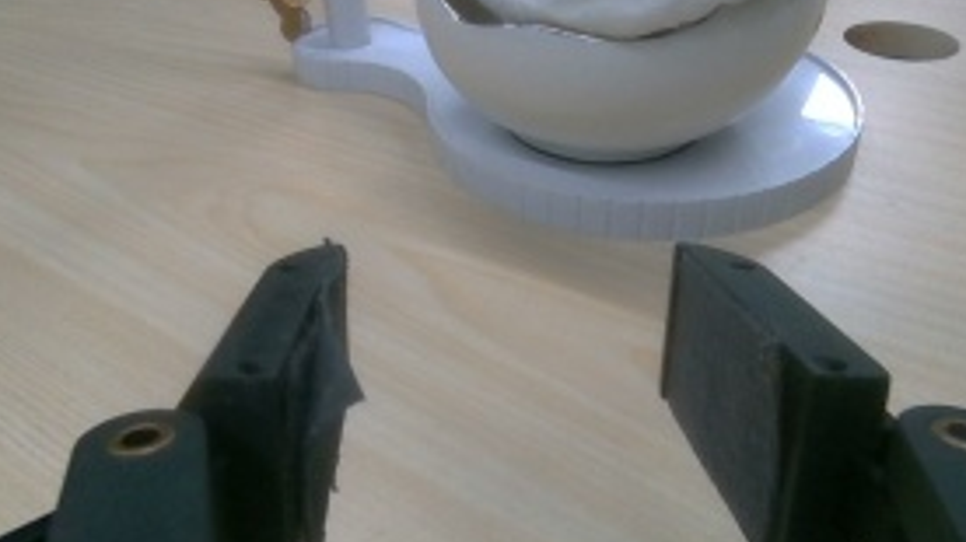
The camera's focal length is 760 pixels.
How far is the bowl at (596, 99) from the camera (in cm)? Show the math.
Actual span ≈ 11.9 cm
Edges: (430, 44), (815, 34)
Span in the image = √((815 - 430)² + (44 - 34)²) = 385 px
Depth = focal length × actual span / span in the image = 760 × 11.9 / 385 = 23.5 cm
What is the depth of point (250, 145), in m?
0.32
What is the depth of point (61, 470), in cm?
19.1
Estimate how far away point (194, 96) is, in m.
0.36
